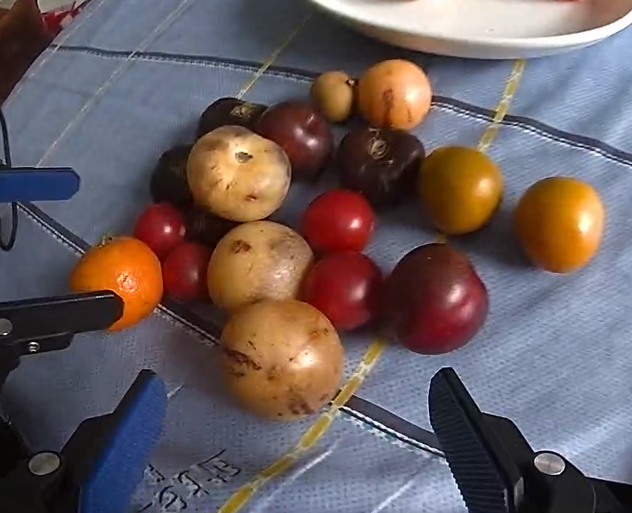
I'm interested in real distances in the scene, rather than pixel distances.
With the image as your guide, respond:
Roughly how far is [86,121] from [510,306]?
33.7 centimetres

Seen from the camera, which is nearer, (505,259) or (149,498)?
(149,498)

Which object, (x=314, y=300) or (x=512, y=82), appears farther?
(x=512, y=82)

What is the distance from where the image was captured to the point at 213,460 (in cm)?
14.7

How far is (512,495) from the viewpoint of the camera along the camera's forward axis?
0.221 ft

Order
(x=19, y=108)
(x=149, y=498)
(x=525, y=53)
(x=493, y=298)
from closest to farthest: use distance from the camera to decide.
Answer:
(x=149, y=498) < (x=493, y=298) < (x=525, y=53) < (x=19, y=108)

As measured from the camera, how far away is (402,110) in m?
0.20

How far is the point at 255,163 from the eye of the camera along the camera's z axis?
7.03 inches

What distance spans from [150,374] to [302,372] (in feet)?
0.17

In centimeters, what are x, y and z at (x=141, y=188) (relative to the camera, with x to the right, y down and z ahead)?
(-10.9, -4.3, 25.9)

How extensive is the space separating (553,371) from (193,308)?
0.16 m

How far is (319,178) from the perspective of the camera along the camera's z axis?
220 mm

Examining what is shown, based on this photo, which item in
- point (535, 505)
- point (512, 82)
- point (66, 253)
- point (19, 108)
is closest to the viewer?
point (535, 505)

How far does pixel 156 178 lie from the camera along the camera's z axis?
0.23m

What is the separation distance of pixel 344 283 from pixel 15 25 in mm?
804

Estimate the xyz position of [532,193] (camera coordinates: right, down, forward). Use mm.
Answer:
(85, -25, 158)

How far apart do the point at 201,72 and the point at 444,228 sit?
0.721 feet

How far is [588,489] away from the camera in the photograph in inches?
2.47

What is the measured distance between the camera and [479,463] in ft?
0.27

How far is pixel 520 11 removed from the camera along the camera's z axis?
0.764ft

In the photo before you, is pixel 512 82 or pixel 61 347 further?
pixel 512 82

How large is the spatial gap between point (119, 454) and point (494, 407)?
0.13 meters

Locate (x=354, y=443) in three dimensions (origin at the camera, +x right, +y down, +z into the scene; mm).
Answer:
(15, 68, 151)
